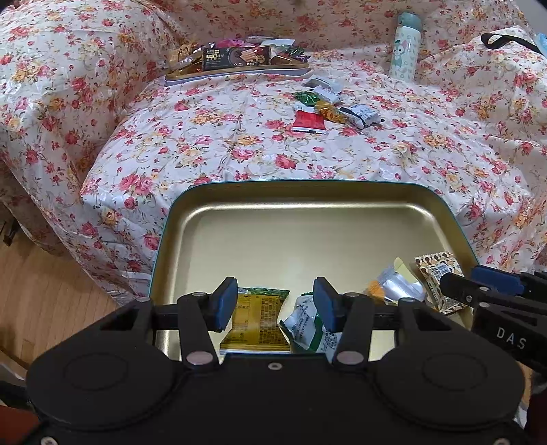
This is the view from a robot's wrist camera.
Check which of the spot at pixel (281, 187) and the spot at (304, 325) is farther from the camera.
the spot at pixel (281, 187)

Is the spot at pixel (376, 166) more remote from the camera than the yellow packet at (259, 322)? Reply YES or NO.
YES

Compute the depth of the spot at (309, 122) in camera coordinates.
34.3 centimetres

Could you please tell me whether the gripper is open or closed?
It is open.

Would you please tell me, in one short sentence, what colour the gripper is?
The gripper is black.

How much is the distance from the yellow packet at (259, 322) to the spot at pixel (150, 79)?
57.9 centimetres

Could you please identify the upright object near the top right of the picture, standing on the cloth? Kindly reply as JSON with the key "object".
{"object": "bottle"}

